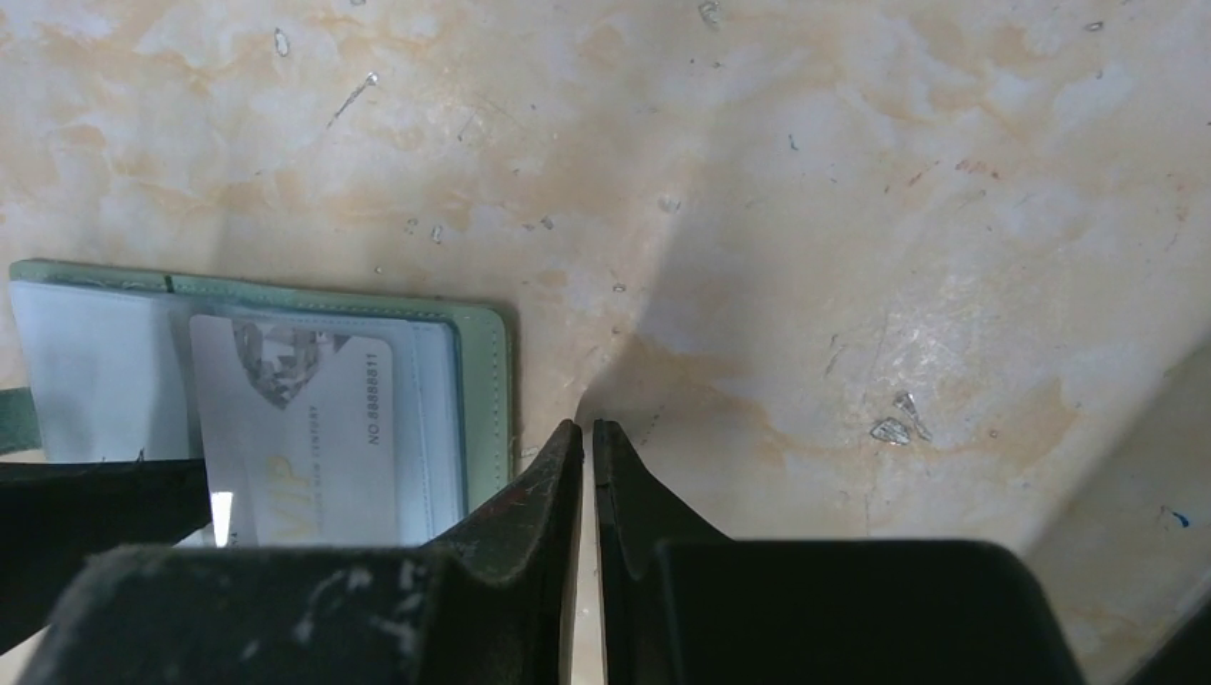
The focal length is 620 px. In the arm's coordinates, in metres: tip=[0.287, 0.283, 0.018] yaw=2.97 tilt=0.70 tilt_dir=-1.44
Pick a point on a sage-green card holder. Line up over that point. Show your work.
Sage-green card holder: pixel (103, 314)
Where the gripper would land: (593, 426)
Gap right in the image: about -0.137 m
Gap up in the image: about 0.023 m
Image right, in the arm's axes = (cos(yaw), sin(yaw)) = (cos(2.97), sin(2.97)) = (-0.985, 0.171)
Image up, in the arm's axes = (-sin(yaw), cos(yaw)) = (-0.171, -0.985)
Move = gap right * image right + gap up * image up = -0.137 * (-0.985, 0.171) + 0.023 * (-0.171, -0.985) = (0.131, -0.046) m
New position = tip + move = (0.287, 0.283) + (0.131, -0.046) = (0.418, 0.237) m
Length of the move = sqrt(0.131^2 + (-0.046)^2) = 0.139 m
Already lined up (within 0.02 m)? 0.139 >= 0.02, so no
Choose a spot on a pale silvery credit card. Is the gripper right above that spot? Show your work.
Pale silvery credit card: pixel (296, 384)
Where the gripper would land: (593, 426)
Gap right in the image: about -0.075 m
Gap up in the image: about 0.008 m
Image right, in the arm's axes = (cos(yaw), sin(yaw)) = (cos(2.97), sin(2.97)) = (-0.985, 0.171)
Image up, in the arm's axes = (-sin(yaw), cos(yaw)) = (-0.171, -0.985)
Move = gap right * image right + gap up * image up = -0.075 * (-0.985, 0.171) + 0.008 * (-0.171, -0.985) = (0.073, -0.021) m
New position = tip + move = (0.287, 0.283) + (0.073, -0.021) = (0.360, 0.262) m
Length of the move = sqrt(0.073^2 + (-0.021)^2) = 0.076 m
Lined up (within 0.02 m)? 0.076 >= 0.02, so no
